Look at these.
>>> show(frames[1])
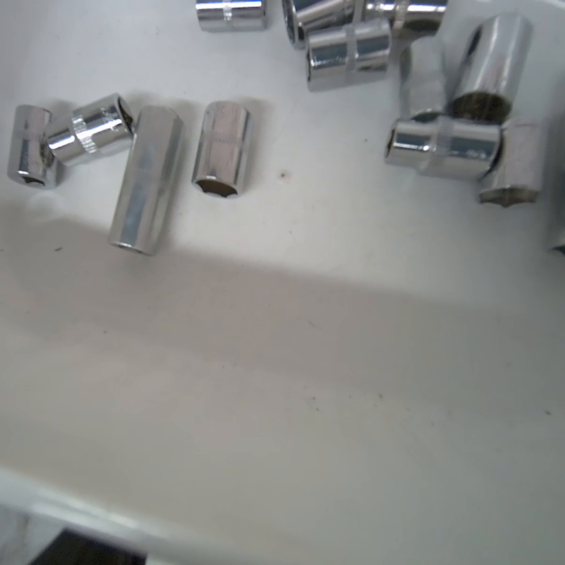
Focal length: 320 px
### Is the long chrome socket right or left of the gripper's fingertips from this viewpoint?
left

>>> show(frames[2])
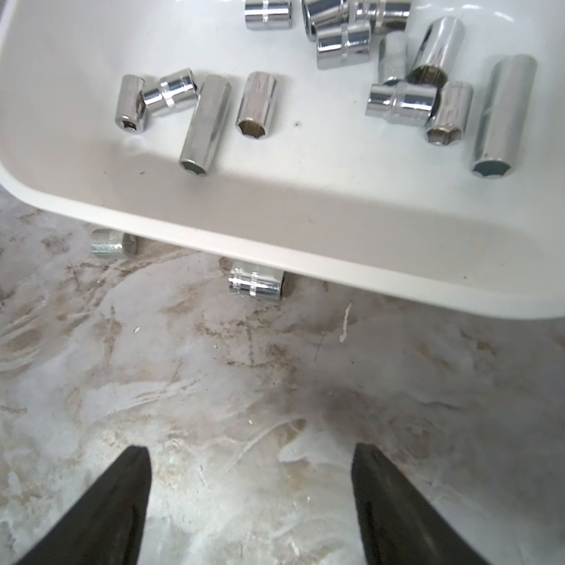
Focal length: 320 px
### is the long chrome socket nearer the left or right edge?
right

